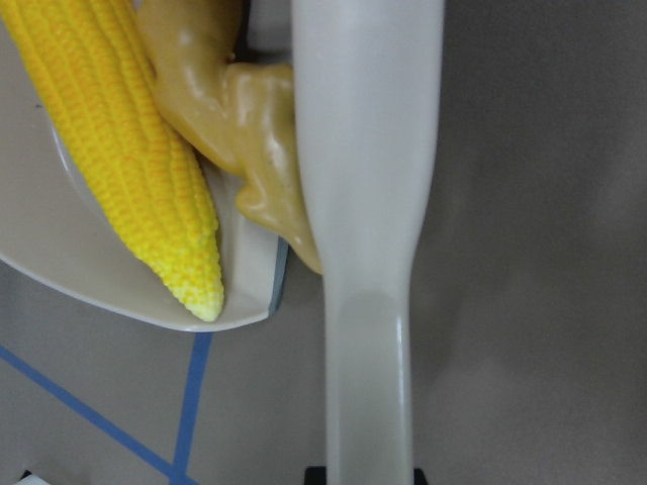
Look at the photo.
Q1. Need to know the nearer one: the spot at pixel <459, 361> or the spot at pixel <408, 27>. Return JSON.
A1. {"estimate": "spot at pixel <408, 27>"}

Q2. i need the depth for the spot at pixel <115, 368>
I need it in mm. Return JSON.
A2. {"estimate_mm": 278}

Q3. Given the spot at pixel <187, 78> and the spot at pixel <412, 119>, return the one farther from the camera. Return JSON.
A3. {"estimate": "spot at pixel <187, 78>"}

Q4. Along the viewing direction, how far away is the spot at pixel <614, 88>, in mm? Return JSON.
A4. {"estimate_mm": 142}

Q5. What's the camera's distance to the spot at pixel <469, 278>, in mm? Return JSON.
A5. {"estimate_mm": 174}

Q6. What distance separates the spot at pixel <614, 88> from the spot at pixel <412, 119>, in mm? Return JSON.
A6. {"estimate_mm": 77}

Q7. how far the spot at pixel <459, 361> from the spot at pixel <187, 78>
I need it in mm. Return JSON.
A7. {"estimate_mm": 144}

